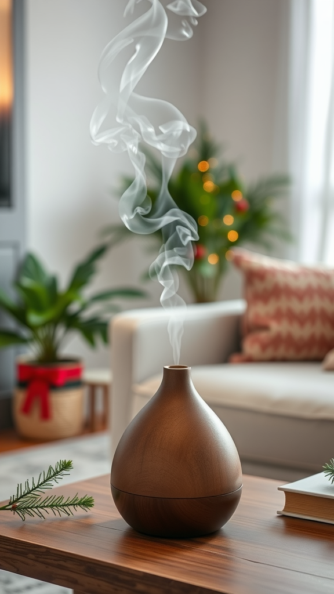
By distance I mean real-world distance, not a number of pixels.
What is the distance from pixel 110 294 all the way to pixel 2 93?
994mm

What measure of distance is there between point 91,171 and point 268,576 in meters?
3.22

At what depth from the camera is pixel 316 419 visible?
1.99 m

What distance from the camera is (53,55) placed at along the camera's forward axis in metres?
3.66

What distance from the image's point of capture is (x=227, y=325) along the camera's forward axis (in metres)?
2.70

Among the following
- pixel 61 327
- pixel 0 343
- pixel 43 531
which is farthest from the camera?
pixel 61 327

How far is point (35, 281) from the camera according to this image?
336cm

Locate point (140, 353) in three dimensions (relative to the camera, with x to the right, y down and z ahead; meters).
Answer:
(-0.08, 0.17, 2.38)

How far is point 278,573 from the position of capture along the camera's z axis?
0.92 metres

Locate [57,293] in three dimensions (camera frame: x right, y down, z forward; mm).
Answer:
(-465, -14, 3271)

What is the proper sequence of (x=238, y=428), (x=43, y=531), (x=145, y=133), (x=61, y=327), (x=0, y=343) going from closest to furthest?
(x=43, y=531), (x=145, y=133), (x=238, y=428), (x=0, y=343), (x=61, y=327)

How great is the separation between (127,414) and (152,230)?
0.83 metres

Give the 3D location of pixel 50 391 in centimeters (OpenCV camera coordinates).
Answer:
(-50, 41, 329)

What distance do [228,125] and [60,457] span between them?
227 cm

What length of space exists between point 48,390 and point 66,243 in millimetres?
856

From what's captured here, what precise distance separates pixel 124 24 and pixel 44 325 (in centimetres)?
176

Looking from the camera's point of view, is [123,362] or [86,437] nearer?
[123,362]

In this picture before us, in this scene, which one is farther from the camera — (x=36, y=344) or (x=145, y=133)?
(x=36, y=344)

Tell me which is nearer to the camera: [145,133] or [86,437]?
[145,133]

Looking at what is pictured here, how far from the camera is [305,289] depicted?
2.56 m

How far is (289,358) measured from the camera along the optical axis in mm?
2557

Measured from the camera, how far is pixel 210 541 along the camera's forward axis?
1038mm

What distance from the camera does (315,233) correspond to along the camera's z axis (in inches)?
155
